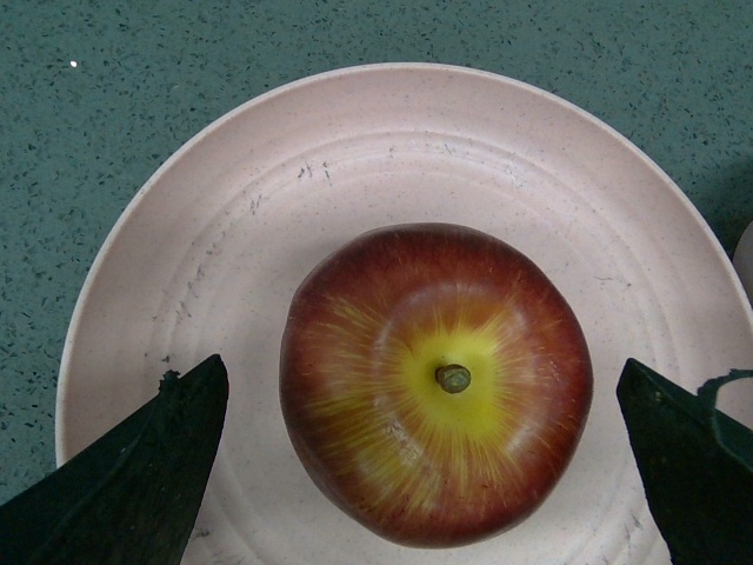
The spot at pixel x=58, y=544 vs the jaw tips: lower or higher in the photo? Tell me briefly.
The spot at pixel x=58, y=544 is lower in the photo.
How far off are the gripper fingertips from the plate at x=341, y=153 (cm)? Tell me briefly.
The plate at x=341, y=153 sits 11.0 cm from the gripper's fingertips.
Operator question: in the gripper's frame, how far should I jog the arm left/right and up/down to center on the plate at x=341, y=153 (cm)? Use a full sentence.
It's 2.3 cm to the left and 2.2 cm up in the gripper's frame.
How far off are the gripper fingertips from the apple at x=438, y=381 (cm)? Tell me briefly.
The apple at x=438, y=381 sits 0.5 cm from the gripper's fingertips.
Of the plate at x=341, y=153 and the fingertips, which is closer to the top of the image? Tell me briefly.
The plate at x=341, y=153 is closer to the top edge than the fingertips.
